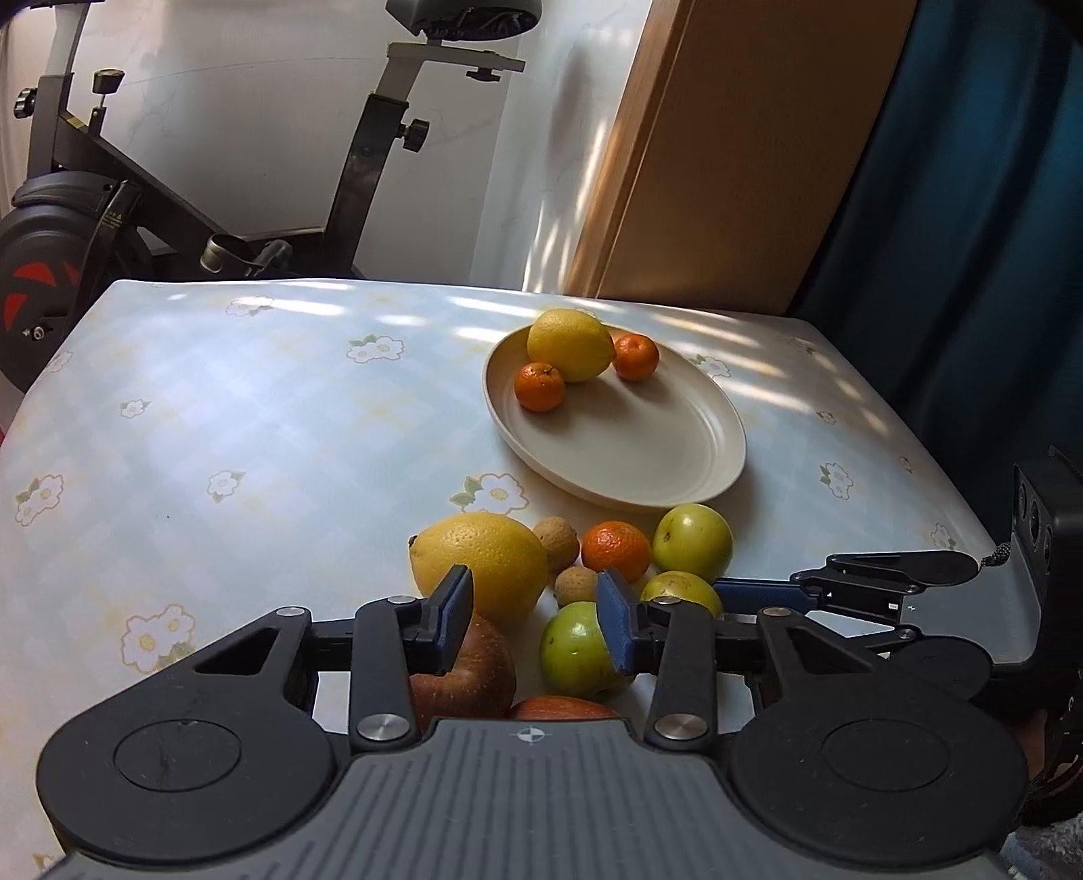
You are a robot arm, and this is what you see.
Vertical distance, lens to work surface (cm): 23
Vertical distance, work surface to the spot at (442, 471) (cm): 0
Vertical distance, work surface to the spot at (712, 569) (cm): 3
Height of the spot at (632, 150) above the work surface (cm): 16
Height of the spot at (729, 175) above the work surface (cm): 16
